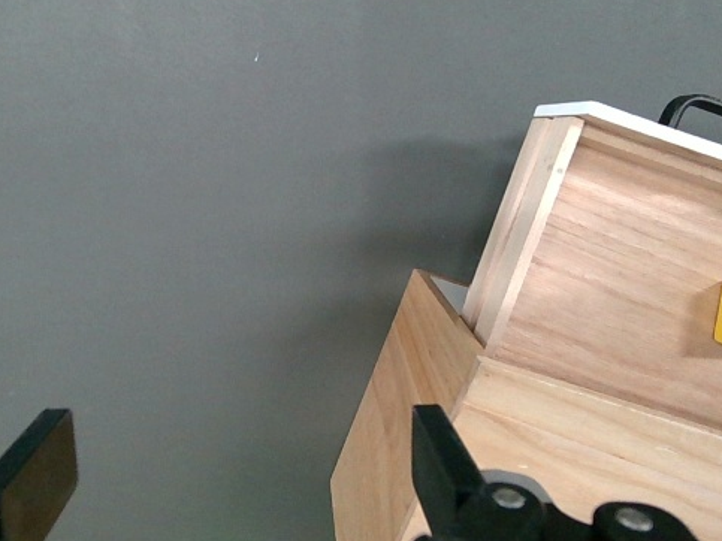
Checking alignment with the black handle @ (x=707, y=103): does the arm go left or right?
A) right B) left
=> A
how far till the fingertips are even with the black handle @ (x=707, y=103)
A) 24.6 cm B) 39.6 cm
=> A
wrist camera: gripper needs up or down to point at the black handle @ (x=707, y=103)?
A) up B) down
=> A
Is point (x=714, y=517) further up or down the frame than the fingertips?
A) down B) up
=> A
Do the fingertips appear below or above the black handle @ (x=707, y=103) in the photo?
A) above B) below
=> B
